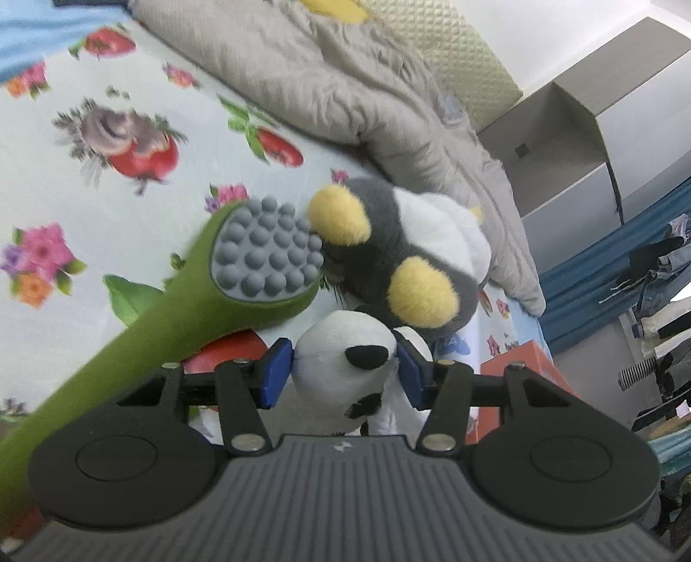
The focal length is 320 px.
distance to the point at [541, 138] minus distance to the point at [518, 281]: 1026 mm
the point at [614, 336] z-depth: 1716 mm
the point at [517, 52]/the point at [452, 314] farther from lens: the point at [517, 52]
deeper object, the point at [588, 105] vs the point at [427, 212]: the point at [588, 105]
estimated 3D distance, the point at [427, 212] to the point at [541, 138]: 2121 mm
